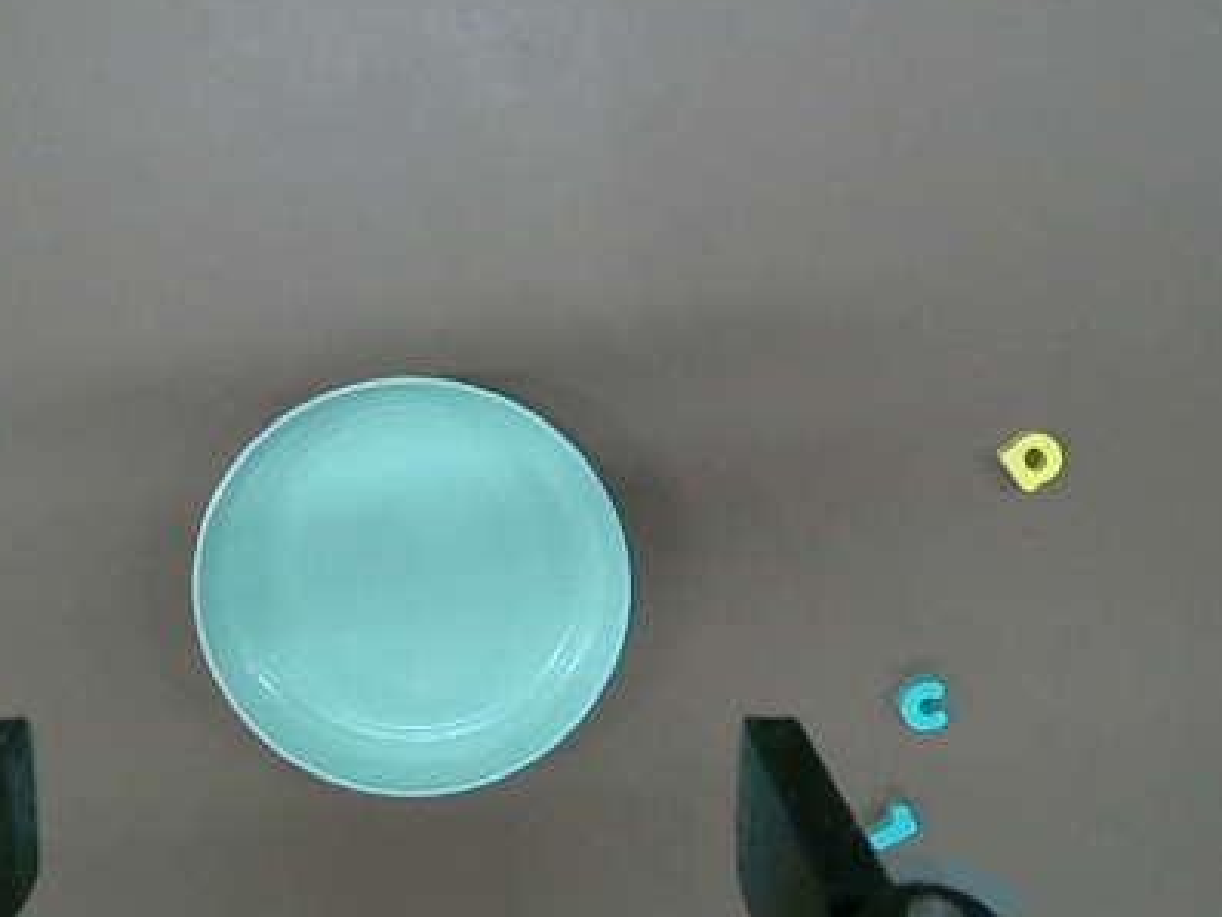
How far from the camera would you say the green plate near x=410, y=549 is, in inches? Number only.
21.9

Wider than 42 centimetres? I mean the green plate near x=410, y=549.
Nope.

